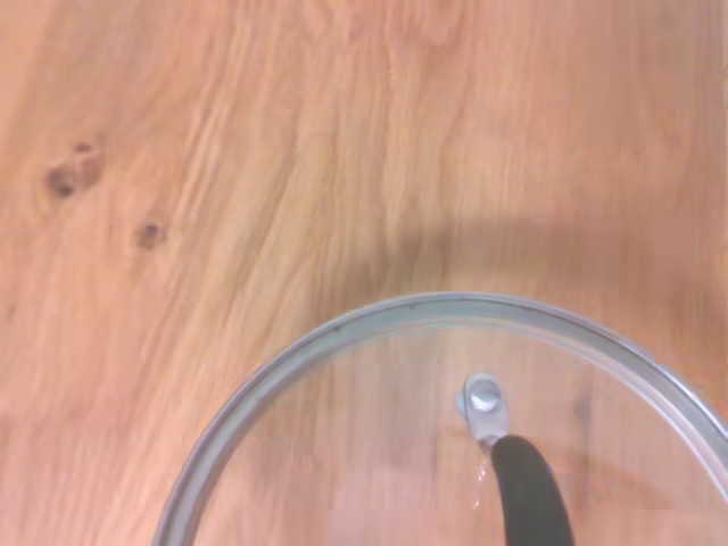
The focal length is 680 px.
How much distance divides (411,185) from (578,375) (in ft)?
0.298

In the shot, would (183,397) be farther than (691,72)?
No

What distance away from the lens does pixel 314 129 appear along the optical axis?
0.257 m

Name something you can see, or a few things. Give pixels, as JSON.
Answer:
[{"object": "handle", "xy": [529, 501]}]

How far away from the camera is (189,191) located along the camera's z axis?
24.5cm

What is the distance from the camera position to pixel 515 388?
23.5 centimetres

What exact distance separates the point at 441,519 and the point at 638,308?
4.14 inches

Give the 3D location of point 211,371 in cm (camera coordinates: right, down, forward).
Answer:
(-5.4, 3.2, 22.9)

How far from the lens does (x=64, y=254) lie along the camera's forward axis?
0.234m

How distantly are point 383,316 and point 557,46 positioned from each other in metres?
0.147

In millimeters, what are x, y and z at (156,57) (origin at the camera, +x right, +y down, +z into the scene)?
(-81, -82, 257)

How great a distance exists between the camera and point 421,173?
10.14 inches

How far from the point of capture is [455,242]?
25.2cm

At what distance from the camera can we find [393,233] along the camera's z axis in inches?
9.84

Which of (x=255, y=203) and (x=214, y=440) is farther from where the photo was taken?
(x=255, y=203)

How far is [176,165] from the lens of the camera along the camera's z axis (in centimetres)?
24.7

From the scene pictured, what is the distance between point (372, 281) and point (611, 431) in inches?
3.83
